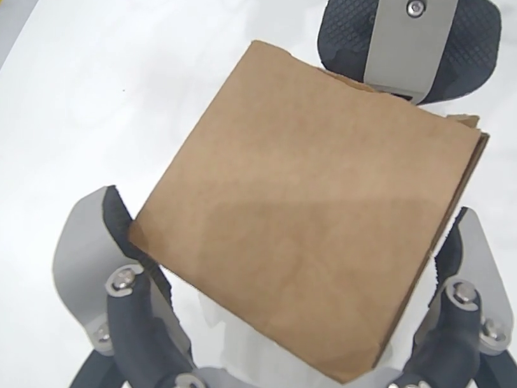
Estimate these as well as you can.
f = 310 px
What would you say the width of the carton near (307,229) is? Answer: 7.8 centimeters
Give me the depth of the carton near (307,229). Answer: 8.2 centimeters
